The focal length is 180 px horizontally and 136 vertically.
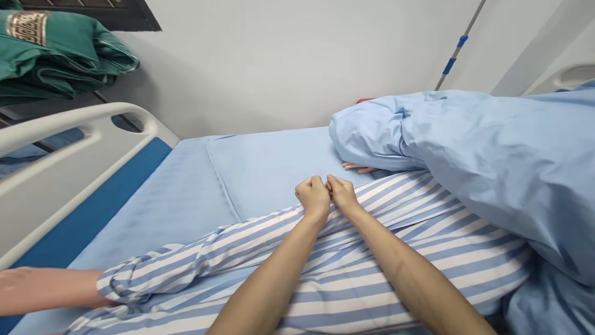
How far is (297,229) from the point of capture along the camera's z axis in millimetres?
290

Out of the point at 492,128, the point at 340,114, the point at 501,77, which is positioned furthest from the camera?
the point at 501,77

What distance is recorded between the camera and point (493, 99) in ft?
0.901

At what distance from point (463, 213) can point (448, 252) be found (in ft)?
0.388

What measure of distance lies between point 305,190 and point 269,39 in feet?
5.385

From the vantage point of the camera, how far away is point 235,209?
0.548 m

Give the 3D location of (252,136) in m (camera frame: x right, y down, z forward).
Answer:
(-0.201, -0.190, 0.876)

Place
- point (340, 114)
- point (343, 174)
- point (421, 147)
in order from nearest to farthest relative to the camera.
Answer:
1. point (421, 147)
2. point (340, 114)
3. point (343, 174)

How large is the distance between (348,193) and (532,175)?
27.0 cm

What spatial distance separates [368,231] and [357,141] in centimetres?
32.6

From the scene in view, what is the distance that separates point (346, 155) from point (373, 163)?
0.107m

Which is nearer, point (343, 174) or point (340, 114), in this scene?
point (340, 114)

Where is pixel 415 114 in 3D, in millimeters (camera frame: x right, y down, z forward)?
(275, -164, 360)

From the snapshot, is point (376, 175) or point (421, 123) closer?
point (421, 123)

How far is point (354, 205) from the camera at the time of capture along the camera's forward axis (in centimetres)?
33.1

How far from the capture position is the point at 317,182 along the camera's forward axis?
342mm

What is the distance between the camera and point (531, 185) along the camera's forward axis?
0.181 meters

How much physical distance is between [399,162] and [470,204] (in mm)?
200

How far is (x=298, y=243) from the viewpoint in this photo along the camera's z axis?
0.273 metres

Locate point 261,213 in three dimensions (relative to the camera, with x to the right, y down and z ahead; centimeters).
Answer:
(-9.4, 16.5, 52.4)

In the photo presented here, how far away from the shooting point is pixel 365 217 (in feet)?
1.022

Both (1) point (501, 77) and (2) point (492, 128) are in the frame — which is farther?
(1) point (501, 77)

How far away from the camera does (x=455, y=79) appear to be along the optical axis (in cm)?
91.1
